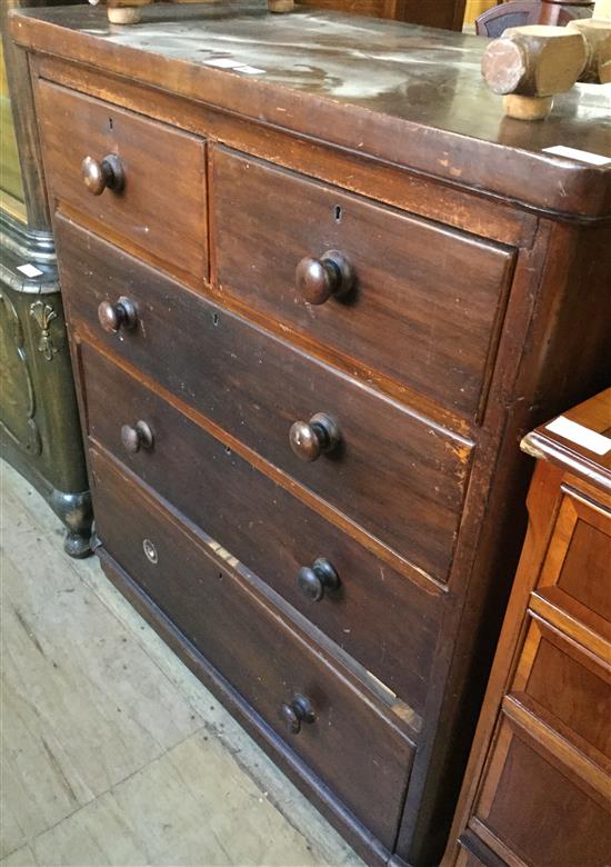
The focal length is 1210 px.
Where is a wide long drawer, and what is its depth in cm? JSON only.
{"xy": [277, 397], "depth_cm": 171.9}
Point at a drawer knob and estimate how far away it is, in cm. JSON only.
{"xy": [323, 277], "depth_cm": 148.3}
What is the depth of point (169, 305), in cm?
187.5
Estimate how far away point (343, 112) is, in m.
1.41
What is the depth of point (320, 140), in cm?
145.1
